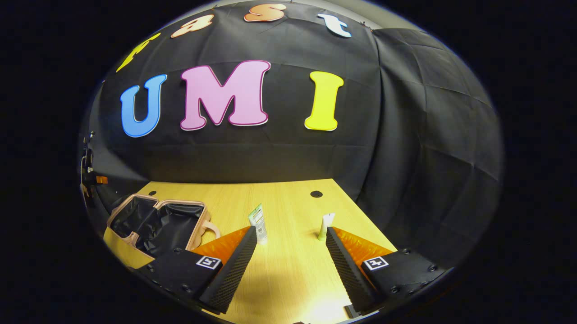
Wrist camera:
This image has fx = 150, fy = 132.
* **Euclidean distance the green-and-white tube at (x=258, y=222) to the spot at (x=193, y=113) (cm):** 51
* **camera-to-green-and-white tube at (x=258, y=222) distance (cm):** 32
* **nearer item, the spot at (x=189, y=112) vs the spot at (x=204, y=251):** spot at (x=204, y=251)
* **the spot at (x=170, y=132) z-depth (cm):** 45
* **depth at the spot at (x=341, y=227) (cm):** 42
